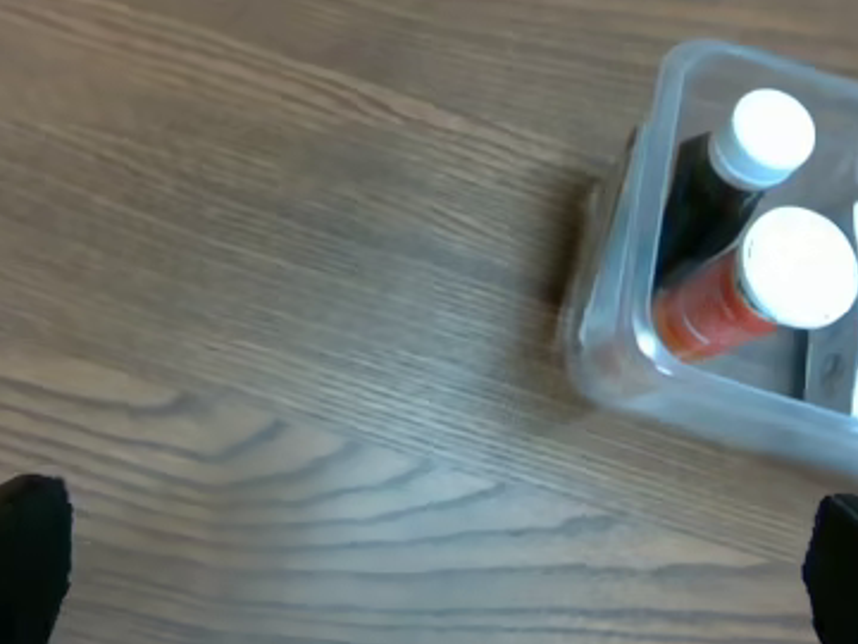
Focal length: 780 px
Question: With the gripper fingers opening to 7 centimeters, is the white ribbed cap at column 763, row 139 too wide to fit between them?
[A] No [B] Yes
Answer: [A] No

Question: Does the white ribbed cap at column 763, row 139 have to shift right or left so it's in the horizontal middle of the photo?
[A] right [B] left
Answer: [B] left

